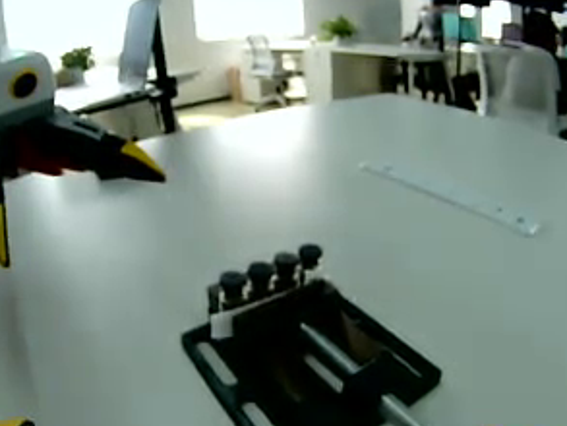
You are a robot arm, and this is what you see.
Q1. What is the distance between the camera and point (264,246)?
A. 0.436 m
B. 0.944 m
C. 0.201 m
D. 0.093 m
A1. A.

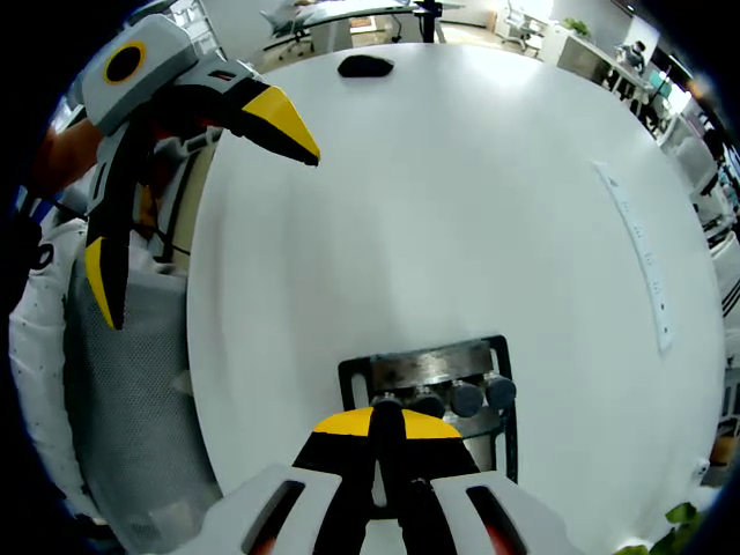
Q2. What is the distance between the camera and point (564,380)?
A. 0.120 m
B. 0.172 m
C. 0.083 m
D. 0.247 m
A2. B.

